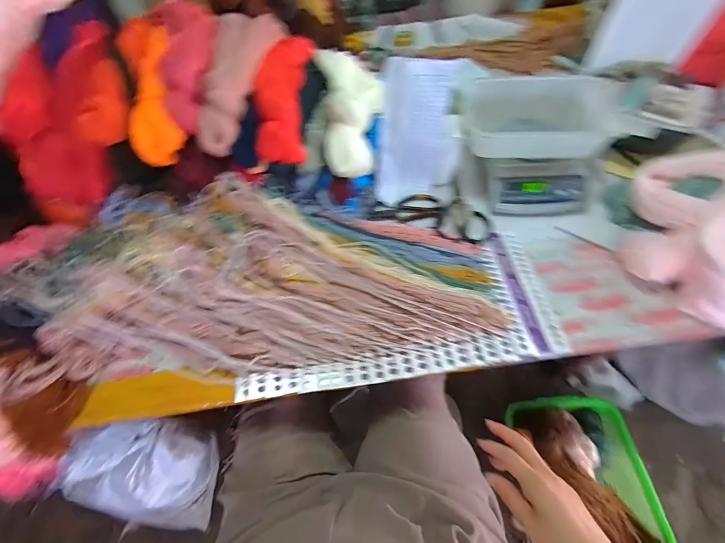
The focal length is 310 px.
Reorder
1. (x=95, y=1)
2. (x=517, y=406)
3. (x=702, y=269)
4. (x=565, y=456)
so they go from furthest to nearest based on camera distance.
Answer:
(x=517, y=406)
(x=565, y=456)
(x=95, y=1)
(x=702, y=269)

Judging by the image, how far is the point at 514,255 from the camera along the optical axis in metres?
0.59

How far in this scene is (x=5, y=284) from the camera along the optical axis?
19.62 inches

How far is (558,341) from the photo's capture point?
493mm

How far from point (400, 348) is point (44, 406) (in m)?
0.54

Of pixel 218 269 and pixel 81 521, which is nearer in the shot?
pixel 218 269

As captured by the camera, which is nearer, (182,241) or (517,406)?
(182,241)

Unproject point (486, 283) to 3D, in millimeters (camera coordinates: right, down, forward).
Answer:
(218, 21, 553)

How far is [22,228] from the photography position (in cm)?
56.7

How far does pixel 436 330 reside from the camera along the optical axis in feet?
1.64

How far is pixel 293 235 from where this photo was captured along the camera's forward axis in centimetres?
58.0

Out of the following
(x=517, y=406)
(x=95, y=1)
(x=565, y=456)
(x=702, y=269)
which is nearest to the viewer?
(x=702, y=269)

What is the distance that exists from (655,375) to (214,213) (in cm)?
115.6

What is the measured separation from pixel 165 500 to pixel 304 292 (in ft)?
2.55

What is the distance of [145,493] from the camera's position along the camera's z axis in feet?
2.66

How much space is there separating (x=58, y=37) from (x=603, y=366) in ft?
4.83

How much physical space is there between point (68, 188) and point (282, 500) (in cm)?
65.6

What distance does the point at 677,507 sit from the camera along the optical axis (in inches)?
34.59

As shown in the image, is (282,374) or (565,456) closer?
(282,374)

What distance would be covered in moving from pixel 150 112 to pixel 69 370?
1.437 feet

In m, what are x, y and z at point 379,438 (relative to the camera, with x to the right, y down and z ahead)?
(0.029, 0.293, 0.552)

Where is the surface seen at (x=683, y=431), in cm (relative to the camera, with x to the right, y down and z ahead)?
(93.6, 46.7, 91.7)

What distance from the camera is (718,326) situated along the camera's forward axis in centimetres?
47.6
